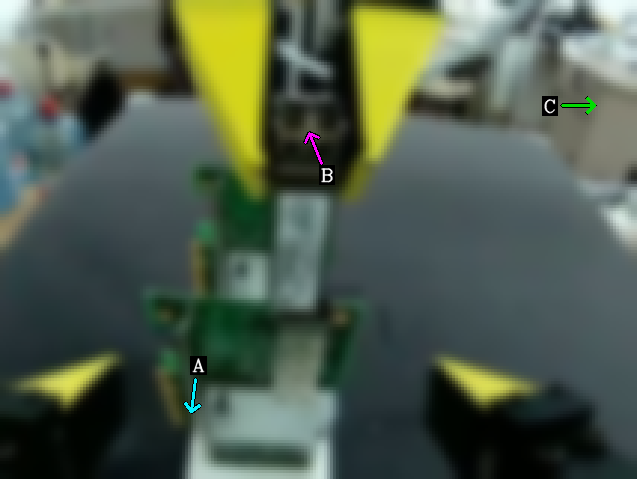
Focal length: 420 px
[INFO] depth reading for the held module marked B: 9.7 cm
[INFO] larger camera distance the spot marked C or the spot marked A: the spot marked C
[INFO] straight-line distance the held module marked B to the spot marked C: 198.3 cm
